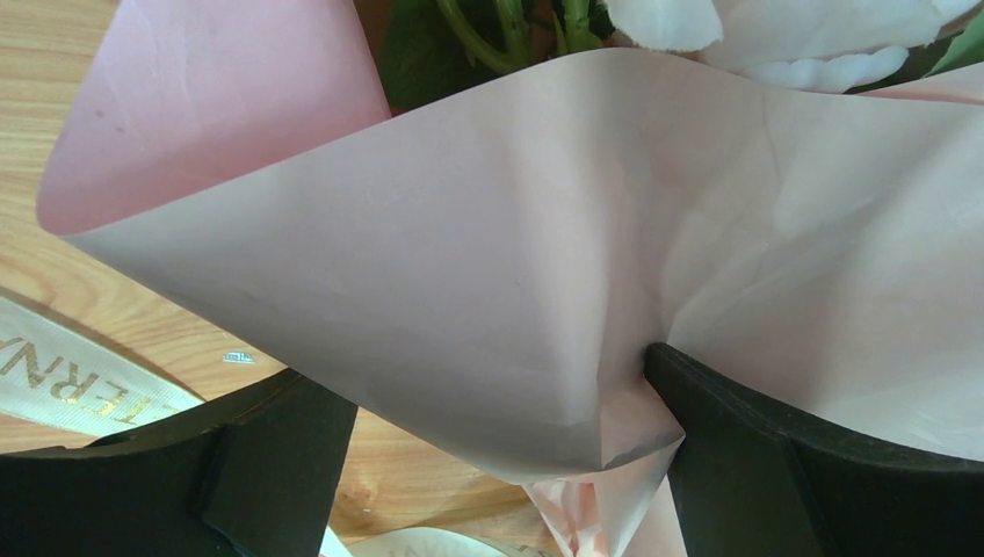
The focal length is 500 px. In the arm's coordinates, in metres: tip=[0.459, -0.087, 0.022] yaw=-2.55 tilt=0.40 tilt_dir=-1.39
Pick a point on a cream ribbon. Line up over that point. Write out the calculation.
Cream ribbon: at (73, 388)
Going straight down, the gripper lands at: (498, 345)
Error right in the picture ≈ -0.122 m
Error up in the picture ≈ -0.008 m
Picture right, in the arm's axes = (cos(yaw), sin(yaw)) = (cos(-2.55), sin(-2.55)) = (-0.830, -0.558)
Picture up, in the arm's axes = (-sin(yaw), cos(yaw)) = (0.558, -0.830)
Move = error right · picture right + error up · picture up = -0.122 · (-0.830, -0.558) + (-0.008) · (0.558, -0.830) = (0.097, 0.075) m
Goal = tip + move = (0.459, -0.087) + (0.097, 0.075) = (0.556, -0.012) m
Length of the move = √(0.097² + 0.075²) = 0.123 m
Lined up to begin with (within 0.02 m)? 0.123 ≥ 0.02, so no
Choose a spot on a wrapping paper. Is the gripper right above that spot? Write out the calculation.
Wrapping paper: at (456, 254)
Going straight down, the gripper lands at: (498, 345)
Error right in the picture ≈ -0.013 m
Error up in the picture ≈ 0.045 m
Picture right, in the arm's axes = (cos(yaw), sin(yaw)) = (cos(-2.55), sin(-2.55)) = (-0.830, -0.558)
Picture up, in the arm's axes = (-sin(yaw), cos(yaw)) = (0.558, -0.830)
Move = error right · picture right + error up · picture up = -0.013 · (-0.830, -0.558) + 0.045 · (0.558, -0.830) = (0.036, -0.030) m
Goal = tip + move = (0.459, -0.087) + (0.036, -0.030) = (0.495, -0.117) m
Length of the move = √(0.036² + (-0.030)²) = 0.047 m
Lined up (within 0.02 m)? 0.047 ≥ 0.02, so no
